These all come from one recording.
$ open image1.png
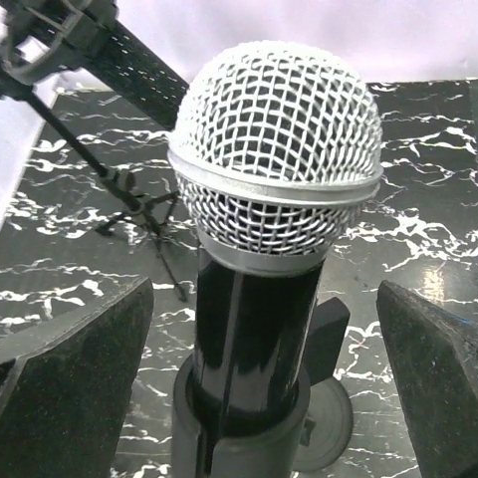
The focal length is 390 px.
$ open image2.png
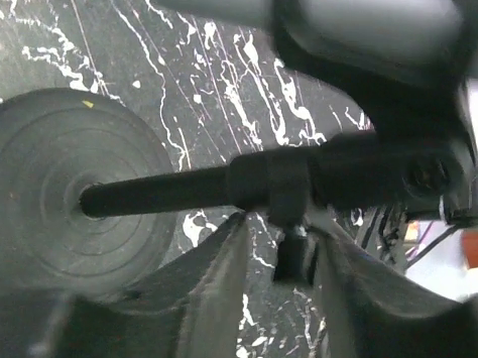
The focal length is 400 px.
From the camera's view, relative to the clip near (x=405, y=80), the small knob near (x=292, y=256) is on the left.
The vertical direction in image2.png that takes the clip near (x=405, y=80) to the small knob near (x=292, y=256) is down.
